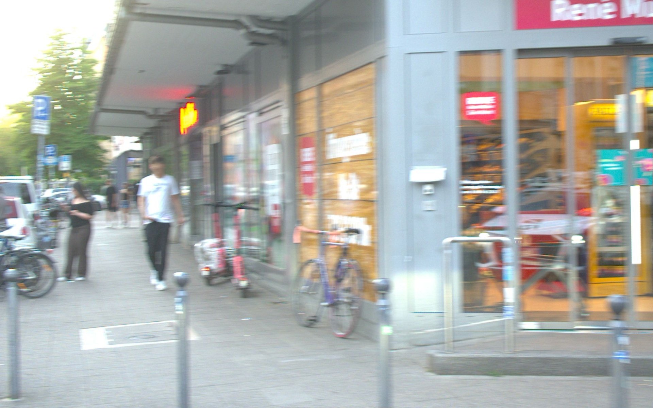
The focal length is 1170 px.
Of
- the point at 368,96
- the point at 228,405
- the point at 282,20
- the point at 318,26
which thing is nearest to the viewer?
the point at 228,405

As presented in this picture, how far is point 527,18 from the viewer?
9.45 metres

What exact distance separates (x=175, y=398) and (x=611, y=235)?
5.98 meters

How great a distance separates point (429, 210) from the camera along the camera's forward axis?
9.66 m

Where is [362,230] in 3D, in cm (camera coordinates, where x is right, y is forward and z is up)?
(35, 1076, -28)

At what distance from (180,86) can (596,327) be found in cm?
1566

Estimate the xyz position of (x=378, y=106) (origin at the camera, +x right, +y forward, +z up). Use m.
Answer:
(0.48, 10.39, 0.83)

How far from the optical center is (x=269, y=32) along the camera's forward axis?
1377 centimetres

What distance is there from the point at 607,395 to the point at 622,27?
3.12m

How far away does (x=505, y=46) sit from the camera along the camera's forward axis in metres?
9.45

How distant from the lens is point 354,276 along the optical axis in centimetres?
1086

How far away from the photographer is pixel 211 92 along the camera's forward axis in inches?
900

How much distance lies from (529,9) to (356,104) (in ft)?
7.66

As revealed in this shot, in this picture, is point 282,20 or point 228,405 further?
point 282,20

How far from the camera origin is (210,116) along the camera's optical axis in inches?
938

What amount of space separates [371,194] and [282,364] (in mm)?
2086

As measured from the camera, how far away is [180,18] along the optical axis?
44.6 ft

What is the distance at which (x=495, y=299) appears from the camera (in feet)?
31.4

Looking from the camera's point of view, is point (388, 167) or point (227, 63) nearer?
point (388, 167)

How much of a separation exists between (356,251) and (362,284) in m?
0.32

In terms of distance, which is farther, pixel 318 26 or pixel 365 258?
pixel 318 26

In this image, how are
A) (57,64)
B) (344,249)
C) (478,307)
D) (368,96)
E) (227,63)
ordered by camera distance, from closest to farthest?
1. (478,307)
2. (368,96)
3. (344,249)
4. (227,63)
5. (57,64)

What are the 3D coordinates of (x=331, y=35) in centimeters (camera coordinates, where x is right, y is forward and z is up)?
(7, 1225, 171)
